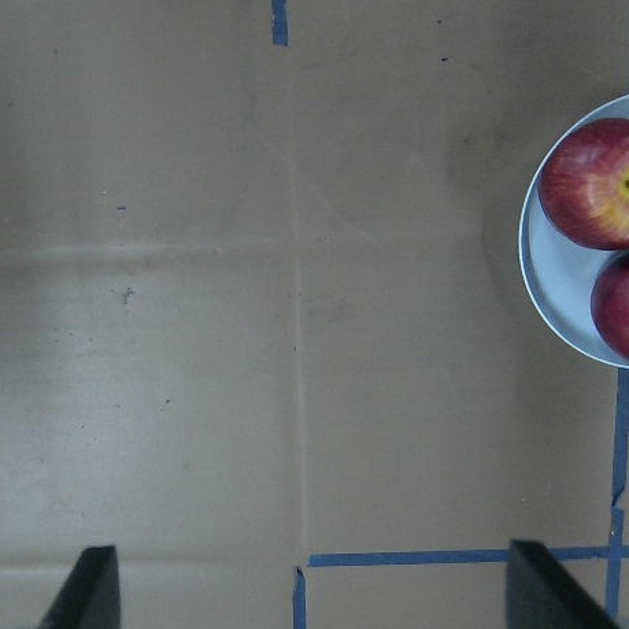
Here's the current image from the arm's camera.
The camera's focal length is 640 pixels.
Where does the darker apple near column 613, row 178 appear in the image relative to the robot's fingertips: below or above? above
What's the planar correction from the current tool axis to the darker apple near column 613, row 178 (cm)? 18.6 right and 12.3 up
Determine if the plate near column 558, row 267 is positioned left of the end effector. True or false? false
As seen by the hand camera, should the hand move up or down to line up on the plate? up
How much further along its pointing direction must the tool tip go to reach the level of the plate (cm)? 27.9
